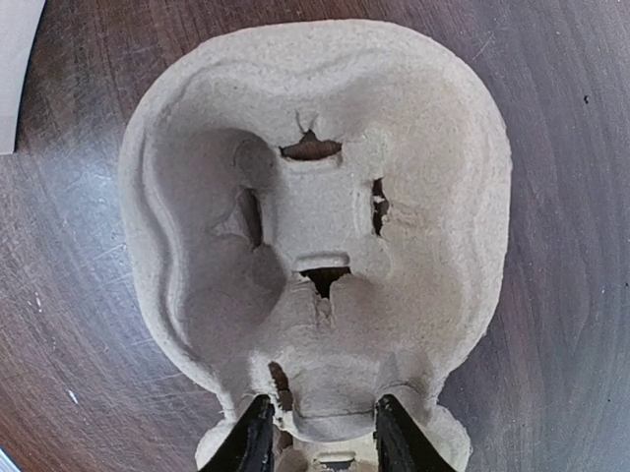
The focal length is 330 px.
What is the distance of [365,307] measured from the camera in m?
0.103

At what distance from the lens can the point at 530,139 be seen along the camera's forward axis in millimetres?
118

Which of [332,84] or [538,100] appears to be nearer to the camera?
[332,84]

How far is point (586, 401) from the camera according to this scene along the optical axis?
15.4cm

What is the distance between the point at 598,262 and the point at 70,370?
291 mm

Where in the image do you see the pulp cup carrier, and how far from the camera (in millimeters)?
(316, 197), 119 millimeters

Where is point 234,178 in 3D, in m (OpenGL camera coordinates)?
(-0.029, 0.019, -0.110)

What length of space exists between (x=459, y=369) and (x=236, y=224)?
12.0 centimetres

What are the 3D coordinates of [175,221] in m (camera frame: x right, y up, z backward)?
(-0.038, 0.003, -0.083)

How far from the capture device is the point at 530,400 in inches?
5.86

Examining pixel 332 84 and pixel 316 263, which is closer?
pixel 332 84

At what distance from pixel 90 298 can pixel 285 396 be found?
0.109 meters

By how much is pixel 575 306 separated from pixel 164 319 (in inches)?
7.26

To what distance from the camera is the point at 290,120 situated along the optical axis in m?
0.084

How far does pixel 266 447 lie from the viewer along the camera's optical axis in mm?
78

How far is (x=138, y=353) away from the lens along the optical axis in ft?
0.447

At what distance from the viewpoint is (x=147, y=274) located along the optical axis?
0.264 ft

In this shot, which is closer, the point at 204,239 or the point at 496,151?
the point at 496,151
